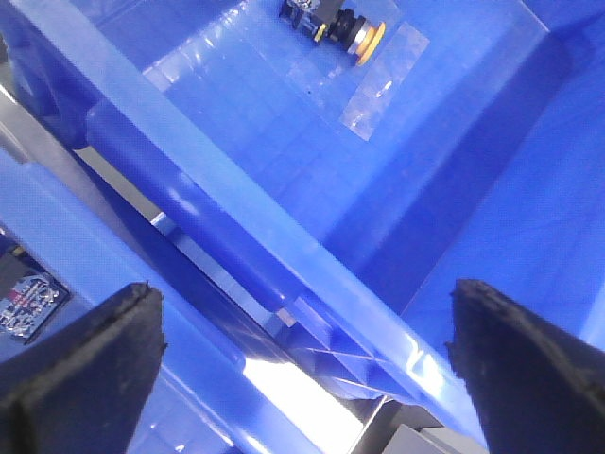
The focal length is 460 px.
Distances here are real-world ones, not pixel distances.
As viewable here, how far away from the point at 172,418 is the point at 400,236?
206 millimetres

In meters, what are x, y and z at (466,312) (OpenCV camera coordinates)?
(0.035, 0.023, 0.100)

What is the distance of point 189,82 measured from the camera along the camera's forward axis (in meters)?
0.340

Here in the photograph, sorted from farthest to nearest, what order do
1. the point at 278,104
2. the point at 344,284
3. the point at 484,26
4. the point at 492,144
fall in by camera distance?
1. the point at 484,26
2. the point at 492,144
3. the point at 278,104
4. the point at 344,284

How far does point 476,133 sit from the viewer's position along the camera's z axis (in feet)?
1.378

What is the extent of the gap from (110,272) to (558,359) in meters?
0.115

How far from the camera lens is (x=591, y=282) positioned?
0.217 m

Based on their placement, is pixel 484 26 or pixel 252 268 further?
pixel 484 26

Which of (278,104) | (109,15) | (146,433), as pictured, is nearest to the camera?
(146,433)

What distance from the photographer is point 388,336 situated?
15.6cm

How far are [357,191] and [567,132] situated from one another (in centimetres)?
17.7

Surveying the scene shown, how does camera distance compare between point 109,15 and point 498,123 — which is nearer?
point 109,15

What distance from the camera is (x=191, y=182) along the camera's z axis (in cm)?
16.7

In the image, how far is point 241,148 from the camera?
343mm

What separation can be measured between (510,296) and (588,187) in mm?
89

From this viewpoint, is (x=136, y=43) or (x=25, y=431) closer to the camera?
(x=25, y=431)

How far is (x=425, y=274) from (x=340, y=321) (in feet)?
0.732

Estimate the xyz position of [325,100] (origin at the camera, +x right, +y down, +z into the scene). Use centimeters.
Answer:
(1.8, -8.6, 38.0)

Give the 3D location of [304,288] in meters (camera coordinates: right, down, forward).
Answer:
(0.001, 0.028, 0.160)

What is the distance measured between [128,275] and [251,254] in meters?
0.047

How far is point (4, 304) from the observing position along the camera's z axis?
0.795ft

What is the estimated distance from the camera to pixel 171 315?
14.3 cm

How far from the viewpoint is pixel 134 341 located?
0.301ft
